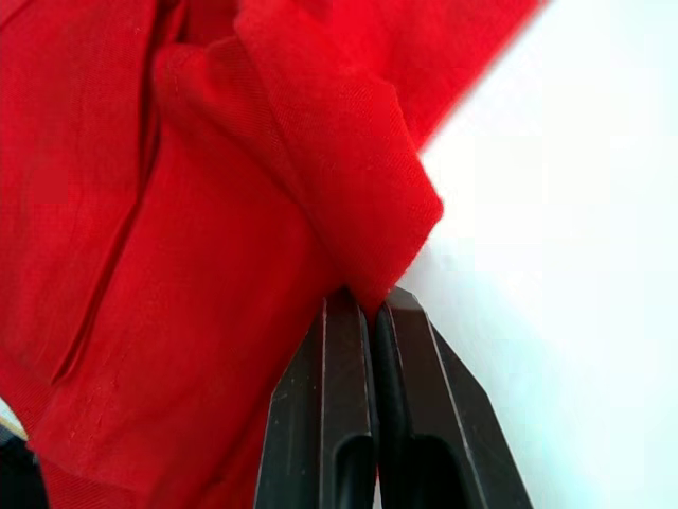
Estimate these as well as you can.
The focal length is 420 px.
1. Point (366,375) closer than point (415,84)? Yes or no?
Yes.
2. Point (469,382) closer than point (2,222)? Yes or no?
Yes.
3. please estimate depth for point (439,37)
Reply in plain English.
The distance between the lens and point (439,37) is 105 mm.
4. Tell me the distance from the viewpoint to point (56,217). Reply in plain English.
Point (56,217) sits 117 mm from the camera.
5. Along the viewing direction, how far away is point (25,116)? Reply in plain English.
Measured from the camera, point (25,116) is 124 mm away.
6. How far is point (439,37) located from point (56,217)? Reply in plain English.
In the real scene, point (439,37) and point (56,217) are separated by 115 mm, point to point.
